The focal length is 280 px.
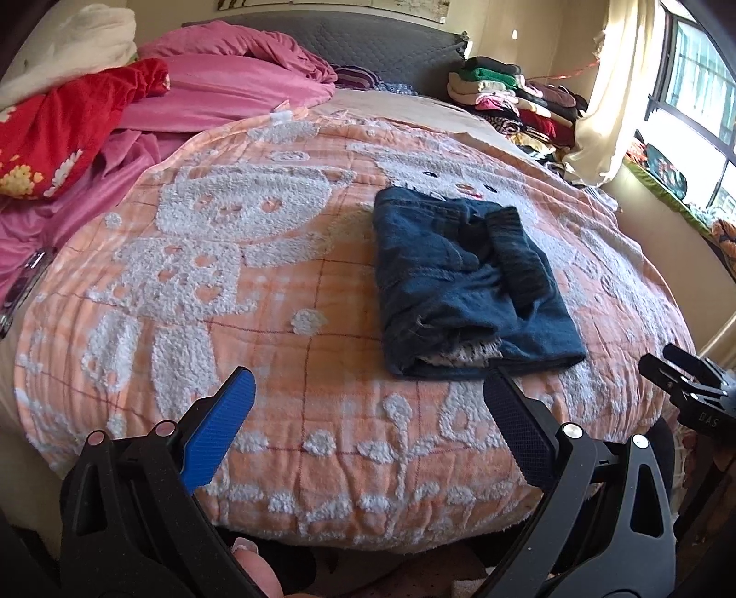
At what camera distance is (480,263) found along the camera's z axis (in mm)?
202

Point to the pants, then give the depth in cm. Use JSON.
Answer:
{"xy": [469, 281], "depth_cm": 17.7}

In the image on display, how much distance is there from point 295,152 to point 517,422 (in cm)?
50.3

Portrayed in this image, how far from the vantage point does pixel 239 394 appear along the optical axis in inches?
3.71

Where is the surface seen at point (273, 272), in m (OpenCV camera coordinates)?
(-0.078, -0.018, 0.229)

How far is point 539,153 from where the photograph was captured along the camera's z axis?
1.48m

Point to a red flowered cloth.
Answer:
[60,129]

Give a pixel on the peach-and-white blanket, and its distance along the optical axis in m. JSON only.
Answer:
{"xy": [276, 285], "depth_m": 0.217}

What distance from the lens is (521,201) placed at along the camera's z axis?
0.44 m

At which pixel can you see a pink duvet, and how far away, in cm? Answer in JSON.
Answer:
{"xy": [221, 78], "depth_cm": 42.8}

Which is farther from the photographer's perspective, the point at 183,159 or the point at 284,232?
the point at 183,159

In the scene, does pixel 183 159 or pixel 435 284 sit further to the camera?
pixel 183 159

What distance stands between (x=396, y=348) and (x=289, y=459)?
0.10 m

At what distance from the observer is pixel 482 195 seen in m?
0.41

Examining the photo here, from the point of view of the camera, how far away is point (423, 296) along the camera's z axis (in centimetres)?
17.1

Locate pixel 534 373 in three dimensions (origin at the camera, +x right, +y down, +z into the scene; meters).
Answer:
(0.141, 0.067, 0.202)

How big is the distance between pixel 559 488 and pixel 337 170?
0.39m

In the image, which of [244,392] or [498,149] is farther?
[498,149]

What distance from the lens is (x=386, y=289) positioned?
7.54 inches

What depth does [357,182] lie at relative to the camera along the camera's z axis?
0.35m

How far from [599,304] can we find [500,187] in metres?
0.29
